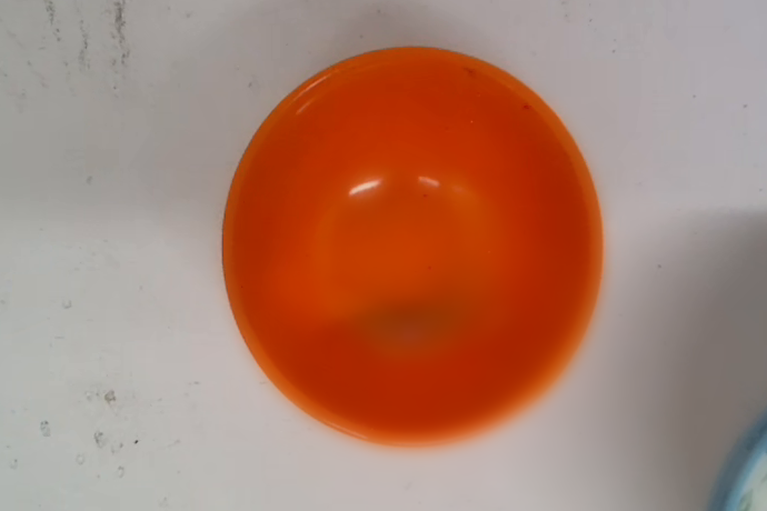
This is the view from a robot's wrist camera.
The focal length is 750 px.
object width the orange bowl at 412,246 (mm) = 110
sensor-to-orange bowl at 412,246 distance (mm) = 266
